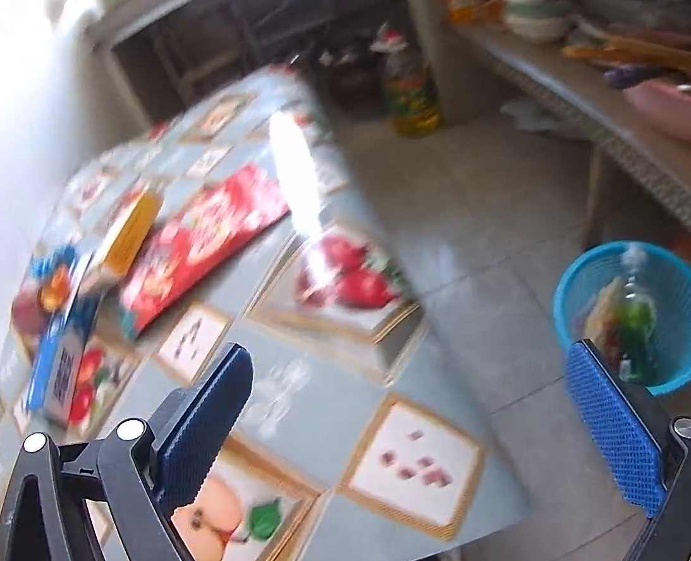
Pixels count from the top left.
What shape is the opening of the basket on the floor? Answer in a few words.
Round.
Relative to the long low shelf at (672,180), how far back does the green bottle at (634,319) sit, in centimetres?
The additional distance from the camera to the green bottle at (634,319), beyond the long low shelf at (672,180), is 9.1 centimeters.
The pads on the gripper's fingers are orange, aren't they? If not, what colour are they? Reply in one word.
Blue
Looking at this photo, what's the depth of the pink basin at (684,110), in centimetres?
The pink basin at (684,110) has a depth from the camera of 30.9 centimeters.
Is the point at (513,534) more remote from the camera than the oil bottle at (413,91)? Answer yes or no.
No
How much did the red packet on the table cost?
Can't tell from the photo.
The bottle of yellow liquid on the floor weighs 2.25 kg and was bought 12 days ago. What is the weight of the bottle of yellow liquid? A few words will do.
2.25 kg
